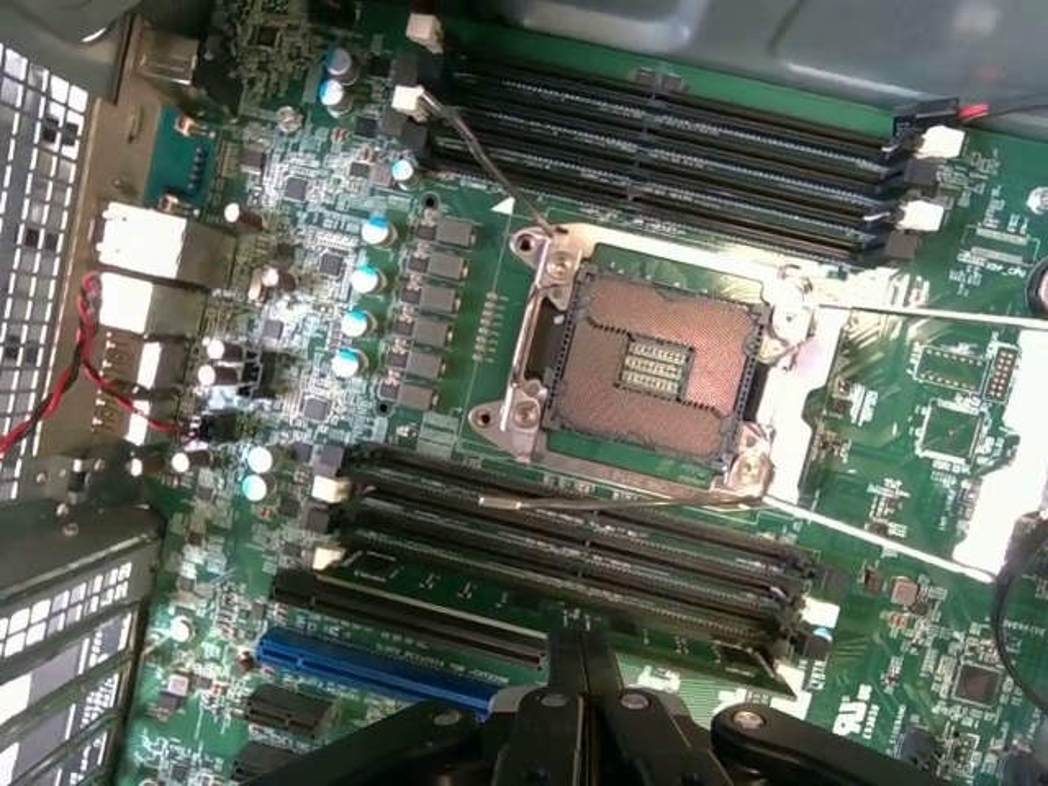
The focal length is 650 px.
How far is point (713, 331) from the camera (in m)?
0.197
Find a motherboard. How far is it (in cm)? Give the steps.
Pixel: (770, 323)
Opposite edges: (185, 393), (1037, 393)
Apparent size = 1037 - 185 = 852 px
Physical size: about 23.8 cm
Distance from the camera = focal length * physical size / apparent size = 650 * 23.8 / 852 = 18.2 cm
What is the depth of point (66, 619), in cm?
17.7
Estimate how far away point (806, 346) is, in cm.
18.9
